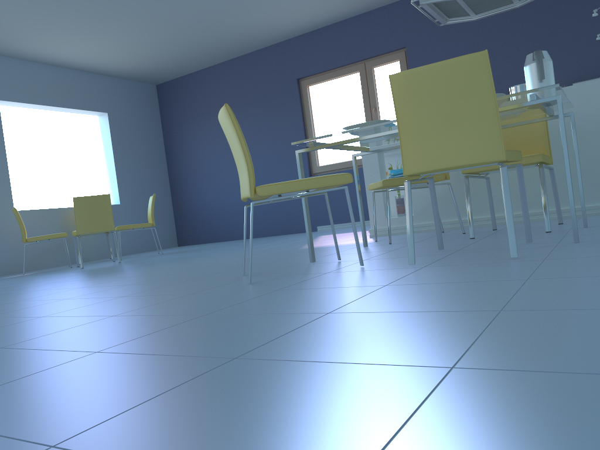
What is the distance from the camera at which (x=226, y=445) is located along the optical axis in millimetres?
566

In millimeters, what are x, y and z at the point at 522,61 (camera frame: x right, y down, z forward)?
(2262, -1662, 5272)

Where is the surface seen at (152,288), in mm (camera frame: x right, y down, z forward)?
(-656, 283, 2312)

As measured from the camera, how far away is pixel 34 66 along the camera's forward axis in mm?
6300

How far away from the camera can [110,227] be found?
5.22 meters

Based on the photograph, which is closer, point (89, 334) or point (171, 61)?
point (89, 334)

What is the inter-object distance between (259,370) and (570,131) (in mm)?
3007

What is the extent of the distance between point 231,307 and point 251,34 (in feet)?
18.0

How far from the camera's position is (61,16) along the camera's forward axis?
203 inches

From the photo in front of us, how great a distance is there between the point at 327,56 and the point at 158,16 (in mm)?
2064

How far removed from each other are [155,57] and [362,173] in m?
3.07

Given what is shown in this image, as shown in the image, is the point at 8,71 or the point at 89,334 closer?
the point at 89,334

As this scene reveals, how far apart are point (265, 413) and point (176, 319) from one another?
0.83 meters

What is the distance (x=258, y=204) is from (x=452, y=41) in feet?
13.8

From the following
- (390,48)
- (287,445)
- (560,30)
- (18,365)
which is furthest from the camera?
(390,48)

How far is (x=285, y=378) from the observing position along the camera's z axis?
77 centimetres

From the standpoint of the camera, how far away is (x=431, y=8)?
12.2 ft

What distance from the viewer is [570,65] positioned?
505 centimetres

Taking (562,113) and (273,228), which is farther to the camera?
(273,228)

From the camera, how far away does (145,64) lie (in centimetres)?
694

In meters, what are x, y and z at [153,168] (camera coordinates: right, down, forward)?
(-2.18, -0.84, 7.76)

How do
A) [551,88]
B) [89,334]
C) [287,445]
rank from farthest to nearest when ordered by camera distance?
[551,88] > [89,334] > [287,445]

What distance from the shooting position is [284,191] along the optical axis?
2.02 metres
